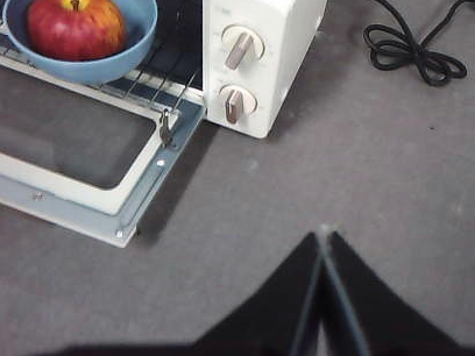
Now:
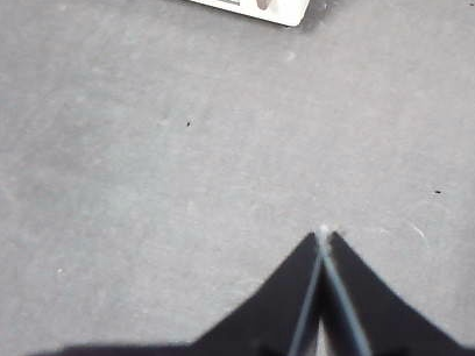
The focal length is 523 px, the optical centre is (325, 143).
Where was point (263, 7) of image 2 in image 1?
[232, 121]
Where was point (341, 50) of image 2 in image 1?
[305, 163]
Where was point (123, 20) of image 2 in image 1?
[82, 113]
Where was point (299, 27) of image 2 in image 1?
[265, 138]
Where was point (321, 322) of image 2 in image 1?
on the gripper
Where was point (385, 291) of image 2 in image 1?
on the gripper
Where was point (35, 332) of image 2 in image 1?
out of view
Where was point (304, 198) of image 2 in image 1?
hidden
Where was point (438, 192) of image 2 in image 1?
hidden
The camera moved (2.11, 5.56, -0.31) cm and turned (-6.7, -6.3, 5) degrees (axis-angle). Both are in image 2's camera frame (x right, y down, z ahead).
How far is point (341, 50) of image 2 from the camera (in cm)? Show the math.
Same point in image 1: (305, 163)
Lens distortion: small
Without the rotation = (305, 163) rotated by (6.7, 6.3, -5) degrees = (362, 101)
Parallax in y = 101 − 50 = 51 px
Pixels from centre = 101 − 143 = -42 px
Depth = (focal length × move down − pixels from centre × move ahead) / parallax = (523 × 5.56 − (-42) × (-0.31)) / 51 = (2907.88 − 13.02) / 51 = 2894.86 / 51 = 56.8 cm
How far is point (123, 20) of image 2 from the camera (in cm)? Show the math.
Same point in image 1: (82, 113)
Lens distortion: small
Without the rotation = (82, 113) rotated by (6.7, 6.3, -5) degrees = (142, 72)
Parallax in y = 72 − 20 = 52 px
Pixels from centre = 72 − 143 = -71 px
Depth = (focal length × move down − pixels from centre × move ahead) / parallax = (523 × 5.56 − (-71) × (-0.31)) / 52 = (2907.88 − 22.01) / 52 = 2885.87 / 52 = 55.5 cm
